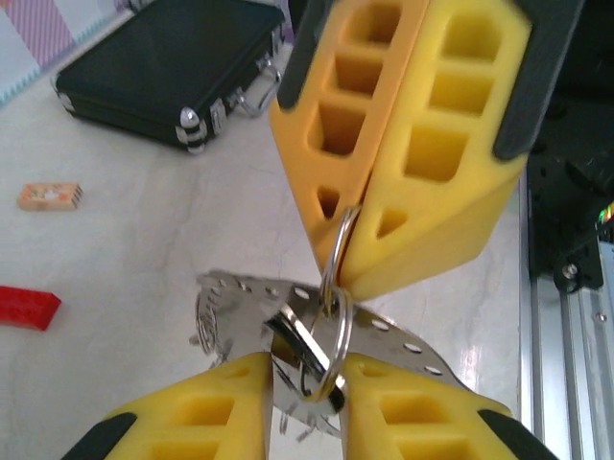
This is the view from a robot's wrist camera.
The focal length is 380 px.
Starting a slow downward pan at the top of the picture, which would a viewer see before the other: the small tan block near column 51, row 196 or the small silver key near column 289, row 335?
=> the small tan block
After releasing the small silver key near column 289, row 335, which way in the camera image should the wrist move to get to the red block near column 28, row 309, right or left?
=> left
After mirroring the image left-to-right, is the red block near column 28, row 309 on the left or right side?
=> right
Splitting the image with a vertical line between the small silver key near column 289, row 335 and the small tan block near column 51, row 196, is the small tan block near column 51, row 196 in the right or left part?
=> left
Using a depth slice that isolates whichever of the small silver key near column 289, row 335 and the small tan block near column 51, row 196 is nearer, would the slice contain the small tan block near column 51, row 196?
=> no
